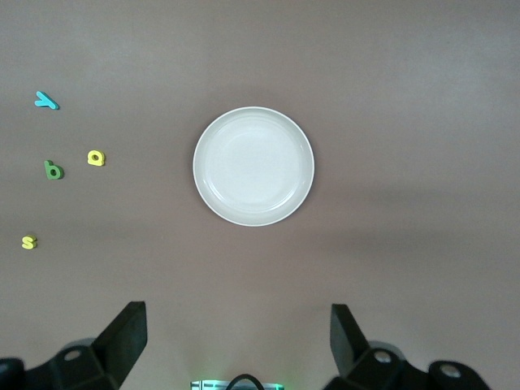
Question: How far in the gripper's pointing direction does the plate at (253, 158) lie beyond the fingertips?
(1) 3.9 centimetres
(2) 37.8 centimetres
(3) 17.8 centimetres
(4) 8.3 centimetres
Answer: (2) 37.8 centimetres

Question: Camera frame question: should the TCP go up or down to point at the plate?
(1) up
(2) down
Answer: (1) up

